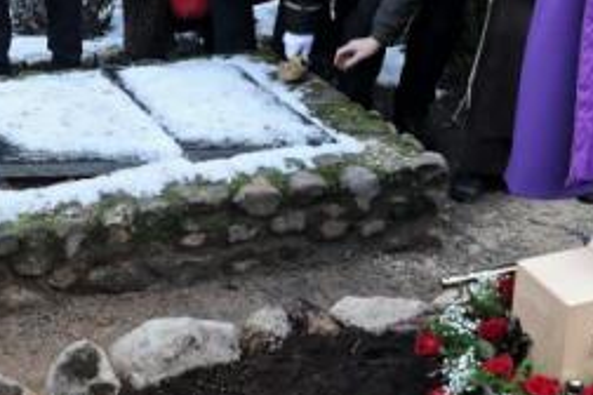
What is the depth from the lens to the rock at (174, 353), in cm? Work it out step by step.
Edges: (112, 365), (238, 327)
True span parallel to the image plane ≈ 32.3 cm
Span in the image = √((238 − 112)² + (365 − 327)²) = 132 px
Focal length ≈ 1350 px
Depth = focal length × true span ÷ span in the image = 1350 × 32.3 ÷ 132 = 330.3 cm
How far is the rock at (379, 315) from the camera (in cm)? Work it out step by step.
Edges: (328, 310), (428, 310)
True span parallel to the image plane ≈ 26.5 cm
Span in the image = 428 − 328 = 100 px
Depth = focal length × true span ÷ span in the image = 1350 × 26.5 ÷ 100 = 357.8 cm
